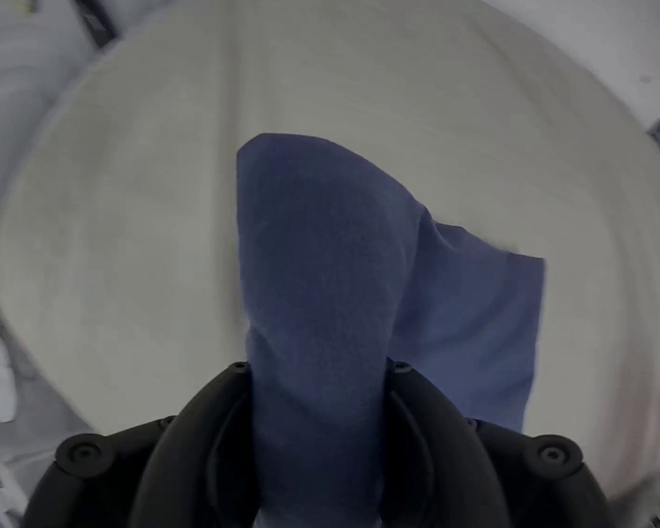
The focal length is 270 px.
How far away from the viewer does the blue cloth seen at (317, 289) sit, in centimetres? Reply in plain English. Looking through the camera, the blue cloth seen at (317, 289) is about 9.5 cm away.
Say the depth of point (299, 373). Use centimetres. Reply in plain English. Looking through the camera, point (299, 373) is about 8.8 cm away.
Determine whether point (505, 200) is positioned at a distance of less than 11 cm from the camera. No
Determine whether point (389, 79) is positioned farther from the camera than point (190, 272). Yes
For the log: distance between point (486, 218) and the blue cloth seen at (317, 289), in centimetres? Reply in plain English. Going straight from point (486, 218) to the blue cloth seen at (317, 289) covers 18.6 cm.
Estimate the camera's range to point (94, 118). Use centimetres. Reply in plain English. The estimated depth of point (94, 118) from the camera is 19.6 cm.
